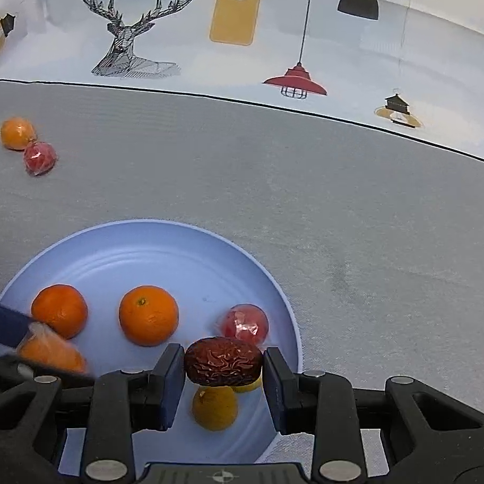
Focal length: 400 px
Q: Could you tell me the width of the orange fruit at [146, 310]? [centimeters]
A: 4 cm
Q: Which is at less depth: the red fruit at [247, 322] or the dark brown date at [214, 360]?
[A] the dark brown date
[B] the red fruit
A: A
